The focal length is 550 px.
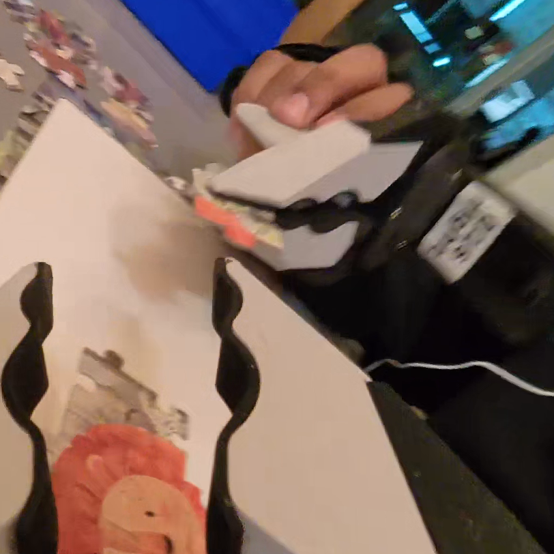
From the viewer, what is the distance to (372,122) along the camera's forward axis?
22.4 centimetres

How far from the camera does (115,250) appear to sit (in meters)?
0.277

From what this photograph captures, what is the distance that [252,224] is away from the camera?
7.56 inches

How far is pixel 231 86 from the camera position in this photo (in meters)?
0.391
